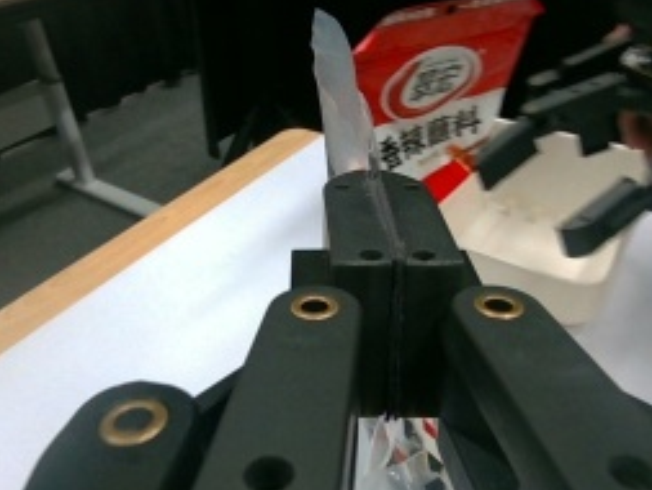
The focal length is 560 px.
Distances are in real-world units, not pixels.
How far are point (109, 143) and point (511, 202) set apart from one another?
80.53 inches

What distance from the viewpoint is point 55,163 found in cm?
214.7

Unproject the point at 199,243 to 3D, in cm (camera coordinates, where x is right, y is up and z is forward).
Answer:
(-12.0, 0.1, 53.5)

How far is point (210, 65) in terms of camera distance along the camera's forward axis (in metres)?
1.518

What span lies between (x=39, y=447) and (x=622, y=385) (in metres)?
0.387

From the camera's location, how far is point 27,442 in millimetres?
365

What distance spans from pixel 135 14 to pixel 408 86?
240.0cm

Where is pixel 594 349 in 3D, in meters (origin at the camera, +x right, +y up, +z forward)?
(0.195, -0.076, 0.401)

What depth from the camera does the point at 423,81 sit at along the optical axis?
17.18 inches

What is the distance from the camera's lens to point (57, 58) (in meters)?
2.250

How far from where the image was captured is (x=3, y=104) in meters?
1.676

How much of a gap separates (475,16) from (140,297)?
1.141 feet

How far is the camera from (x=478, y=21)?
0.416 meters

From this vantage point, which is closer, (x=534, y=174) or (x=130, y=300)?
(x=130, y=300)

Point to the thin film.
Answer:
(336, 91)

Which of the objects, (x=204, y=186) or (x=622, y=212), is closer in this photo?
(x=622, y=212)

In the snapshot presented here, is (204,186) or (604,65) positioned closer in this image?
(604,65)

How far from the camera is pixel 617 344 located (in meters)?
0.405
